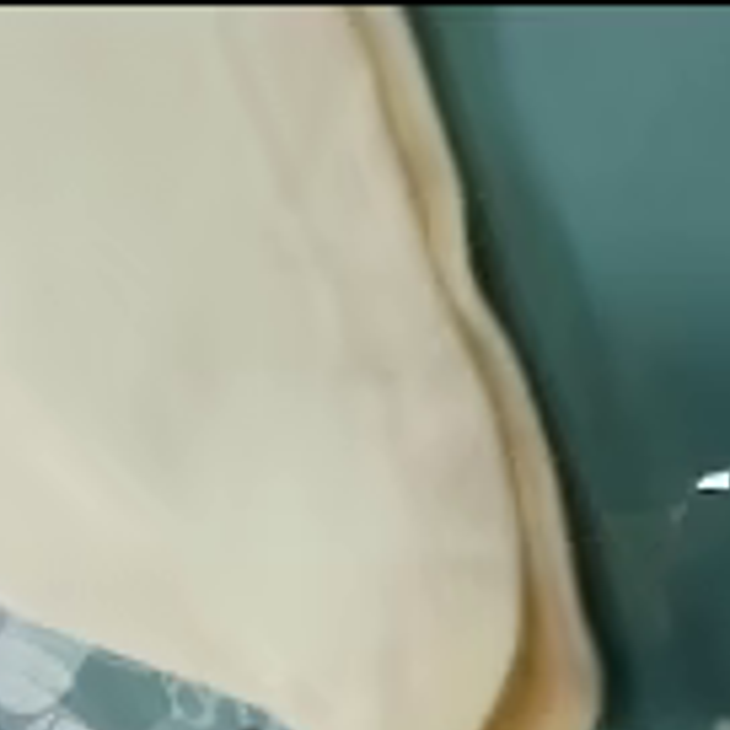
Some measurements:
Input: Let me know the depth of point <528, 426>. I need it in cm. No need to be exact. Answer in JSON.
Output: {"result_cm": 13}
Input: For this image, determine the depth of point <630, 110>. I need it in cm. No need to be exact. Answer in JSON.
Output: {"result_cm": 10}
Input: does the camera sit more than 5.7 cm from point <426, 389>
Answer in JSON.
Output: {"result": true}
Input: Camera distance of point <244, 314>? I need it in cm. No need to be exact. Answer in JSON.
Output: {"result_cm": 14}
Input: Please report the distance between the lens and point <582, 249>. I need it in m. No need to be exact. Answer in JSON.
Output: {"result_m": 0.11}
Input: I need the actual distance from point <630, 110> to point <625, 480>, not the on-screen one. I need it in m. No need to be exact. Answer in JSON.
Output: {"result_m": 0.04}
